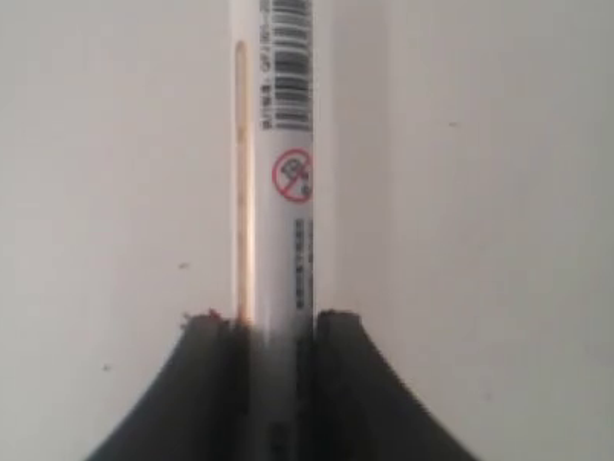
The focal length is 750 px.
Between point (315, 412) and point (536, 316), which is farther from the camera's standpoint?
point (536, 316)

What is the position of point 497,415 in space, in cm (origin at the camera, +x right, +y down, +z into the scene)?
(5.2, 5.0, 21.6)

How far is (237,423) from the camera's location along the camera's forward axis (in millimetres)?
107

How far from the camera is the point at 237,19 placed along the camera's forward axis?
0.109 meters

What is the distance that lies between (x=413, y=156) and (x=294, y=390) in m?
0.120

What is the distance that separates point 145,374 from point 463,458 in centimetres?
14.1

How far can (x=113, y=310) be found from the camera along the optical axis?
0.208 m

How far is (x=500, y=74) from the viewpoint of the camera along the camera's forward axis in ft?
0.713

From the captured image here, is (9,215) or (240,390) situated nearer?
(240,390)

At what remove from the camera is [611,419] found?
0.219m

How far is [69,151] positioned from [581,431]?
0.161 meters

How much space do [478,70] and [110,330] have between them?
0.417 feet

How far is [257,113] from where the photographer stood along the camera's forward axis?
10.7cm

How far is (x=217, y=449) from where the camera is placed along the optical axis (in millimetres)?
92

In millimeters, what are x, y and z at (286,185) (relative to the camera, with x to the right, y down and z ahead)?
(-3, -6, 107)

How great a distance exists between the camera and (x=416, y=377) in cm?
21.4

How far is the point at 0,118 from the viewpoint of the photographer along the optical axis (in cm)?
20.5

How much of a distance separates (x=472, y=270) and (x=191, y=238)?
0.079 metres

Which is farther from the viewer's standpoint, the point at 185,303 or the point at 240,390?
the point at 185,303

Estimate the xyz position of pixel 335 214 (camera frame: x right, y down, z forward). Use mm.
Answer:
(8, -5, 213)

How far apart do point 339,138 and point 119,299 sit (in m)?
0.076
